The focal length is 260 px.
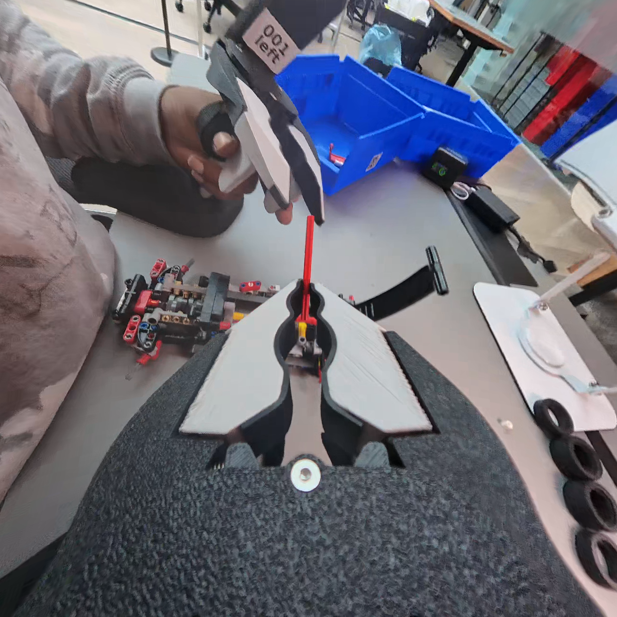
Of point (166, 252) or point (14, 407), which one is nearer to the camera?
point (14, 407)

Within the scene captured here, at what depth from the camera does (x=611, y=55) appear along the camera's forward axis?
9.932 feet

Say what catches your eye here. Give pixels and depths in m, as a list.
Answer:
- grey table [384,213]: 0.461 m
- part-built lego chassis [177,310]: 0.227 m
- thin red axle [308,250]: 0.153 m

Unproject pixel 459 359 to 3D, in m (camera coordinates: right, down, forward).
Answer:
(0.197, 0.066, 0.338)

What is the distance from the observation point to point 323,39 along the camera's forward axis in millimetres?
3188

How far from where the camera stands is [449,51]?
4995 millimetres

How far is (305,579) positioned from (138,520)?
1.19 inches

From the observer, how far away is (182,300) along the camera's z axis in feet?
0.75

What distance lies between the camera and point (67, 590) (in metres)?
0.04

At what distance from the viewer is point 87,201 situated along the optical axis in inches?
11.57

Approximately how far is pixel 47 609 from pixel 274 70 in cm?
32.0

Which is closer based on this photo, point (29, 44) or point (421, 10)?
point (29, 44)

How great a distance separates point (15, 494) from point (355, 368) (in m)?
0.24

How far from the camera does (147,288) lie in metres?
0.24

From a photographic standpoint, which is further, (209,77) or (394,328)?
(394,328)

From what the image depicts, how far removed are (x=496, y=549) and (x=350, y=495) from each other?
0.079 ft

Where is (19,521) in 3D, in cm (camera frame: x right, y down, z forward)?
(-17.8, 13.1, 15.9)

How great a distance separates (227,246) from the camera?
319mm
